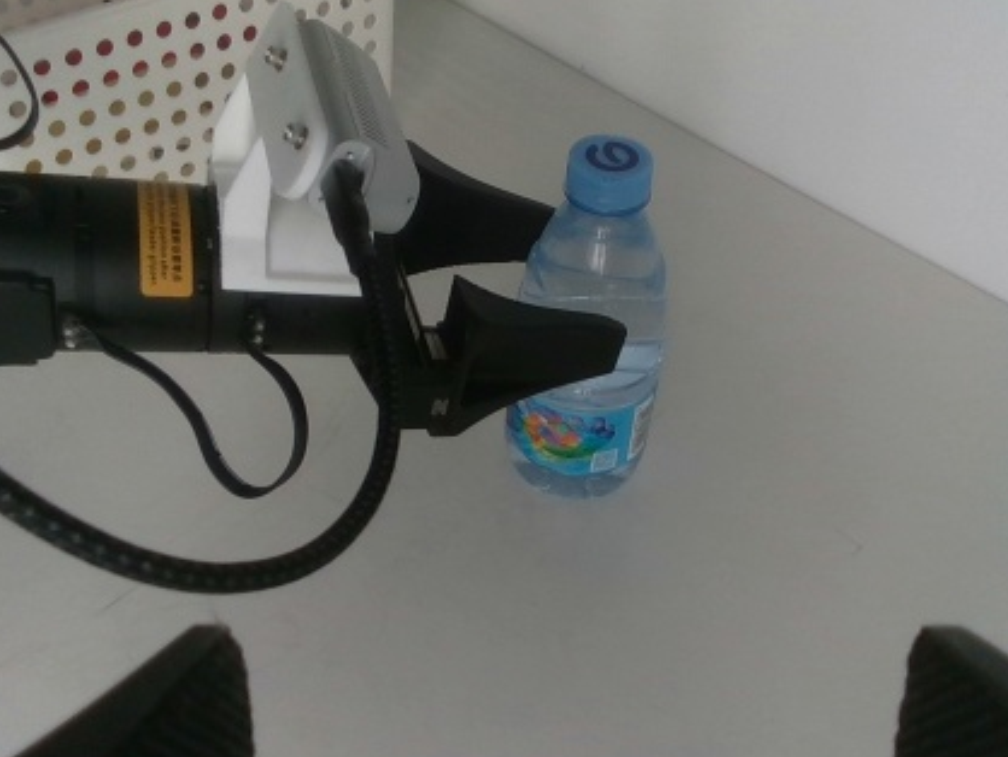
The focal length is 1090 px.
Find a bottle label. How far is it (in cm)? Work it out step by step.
Position in the image: (579, 444)
Edge pixels: (512, 439), (645, 431)
Size in pixels = sqrt((645 - 512)^2 + (439 - 431)^2) = 133 px
True size: about 5.8 cm
Depth = focal length * true size / size in pixels = 1090 * 5.8 / 133 = 47.5 cm
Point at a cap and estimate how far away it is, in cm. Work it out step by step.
Position in the image: (611, 157)
Edge pixels: (567, 174), (652, 174)
Size in pixels = 652 - 567 = 85 px
True size: about 3.1 cm
Depth = focal length * true size / size in pixels = 1090 * 3.1 / 85 = 39.8 cm
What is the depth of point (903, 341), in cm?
59.5
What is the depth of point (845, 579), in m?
0.481
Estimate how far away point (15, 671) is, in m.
0.429
